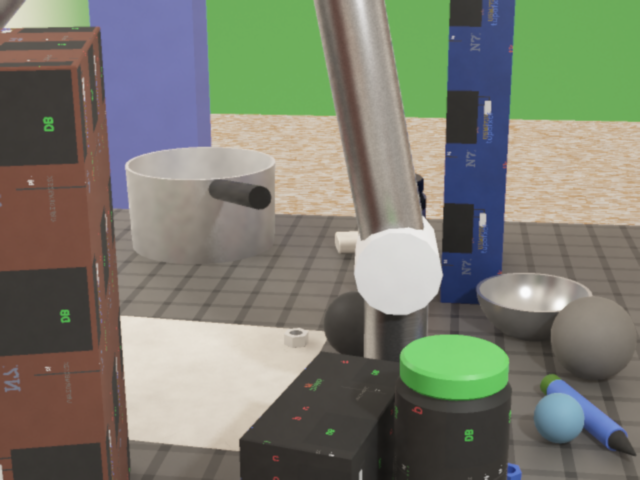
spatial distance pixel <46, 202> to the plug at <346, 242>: 0.697 m
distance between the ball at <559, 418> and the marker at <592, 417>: 0.037 m
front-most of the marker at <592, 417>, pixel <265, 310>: the marker at <592, 417>
